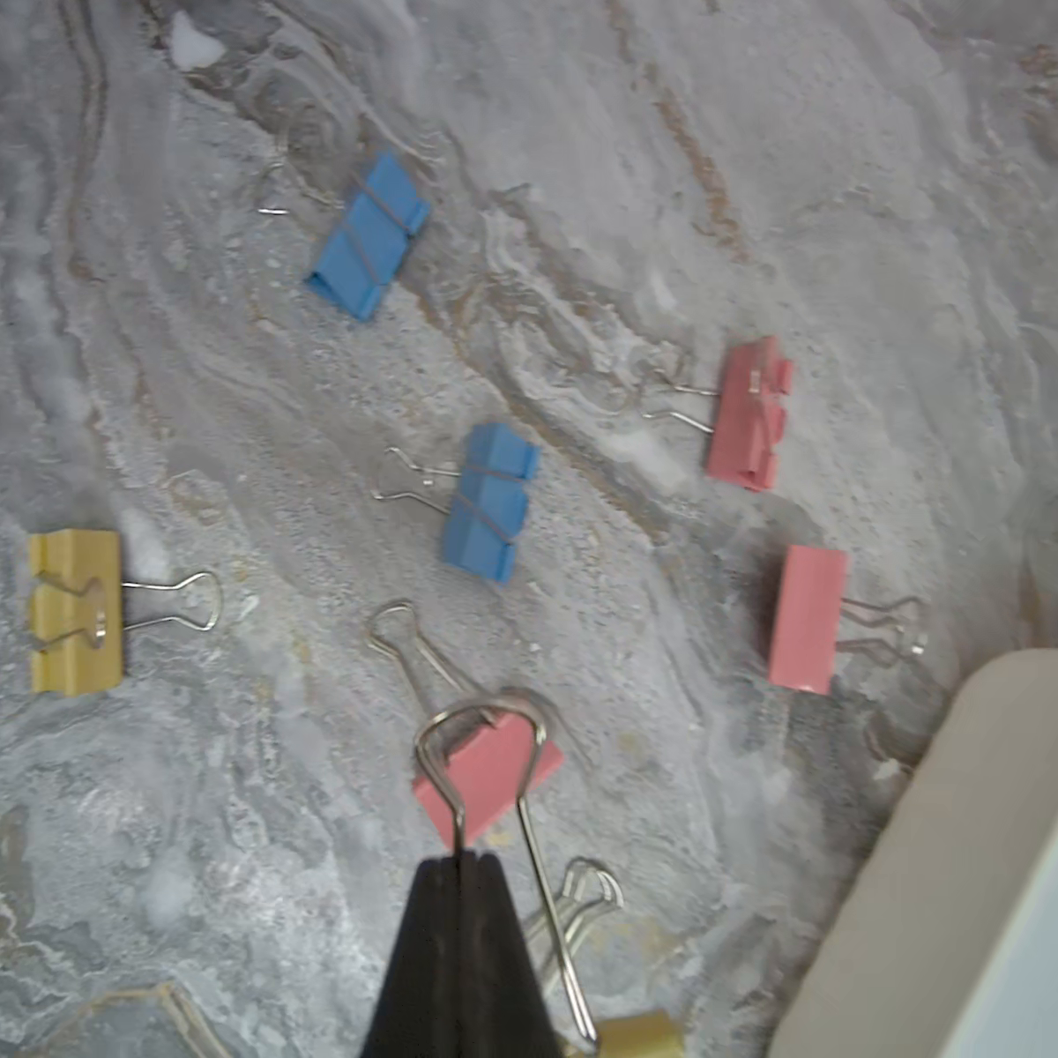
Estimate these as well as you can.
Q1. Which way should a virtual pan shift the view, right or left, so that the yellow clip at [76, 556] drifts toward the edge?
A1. right

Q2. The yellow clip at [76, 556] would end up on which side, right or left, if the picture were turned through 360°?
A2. left

